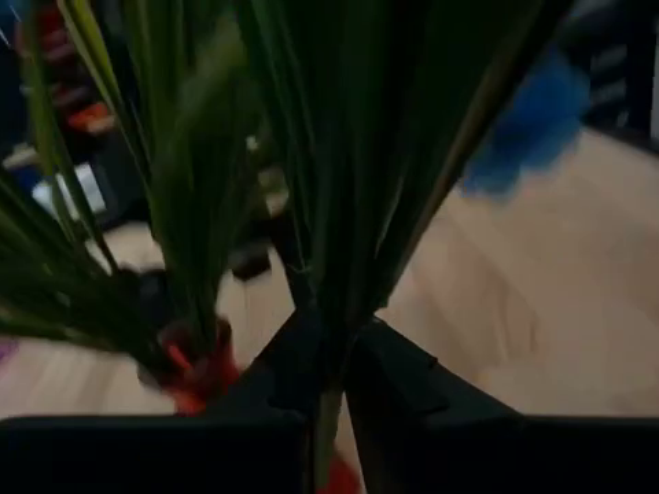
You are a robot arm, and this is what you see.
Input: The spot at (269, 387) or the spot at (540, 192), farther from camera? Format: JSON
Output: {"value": "spot at (540, 192)"}
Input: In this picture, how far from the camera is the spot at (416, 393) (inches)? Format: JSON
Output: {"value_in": 2.6}
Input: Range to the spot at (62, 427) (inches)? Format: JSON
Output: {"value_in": 1.3}
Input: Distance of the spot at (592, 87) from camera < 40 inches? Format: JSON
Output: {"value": true}
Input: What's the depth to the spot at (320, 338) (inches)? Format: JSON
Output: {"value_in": 3.3}
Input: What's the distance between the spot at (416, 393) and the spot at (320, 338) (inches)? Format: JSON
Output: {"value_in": 0.9}
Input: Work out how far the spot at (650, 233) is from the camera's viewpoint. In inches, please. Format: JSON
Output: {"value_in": 11.5}
